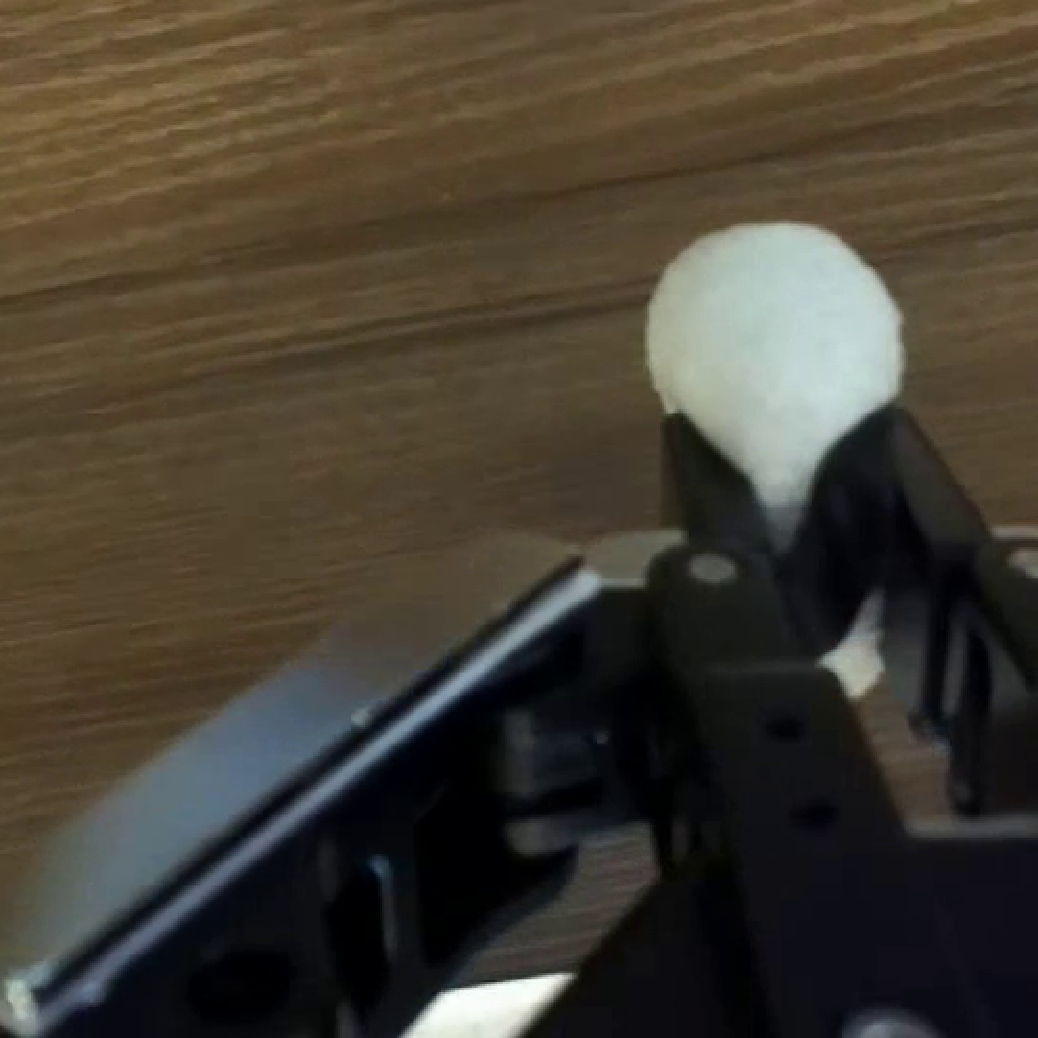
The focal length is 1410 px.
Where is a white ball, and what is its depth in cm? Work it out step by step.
Position in the image: (774, 353)
Opposite edges: (696, 428), (878, 277)
Size in the image = sqrt((878 - 696)^2 + (428 - 277)^2) = 236 px
True size ≈ 2.8 cm
Distance = focal length * true size / size in the image = 1410 * 2.8 / 236 = 16.7 cm
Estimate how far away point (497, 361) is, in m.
0.254
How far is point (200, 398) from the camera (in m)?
0.255
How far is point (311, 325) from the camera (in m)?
0.251
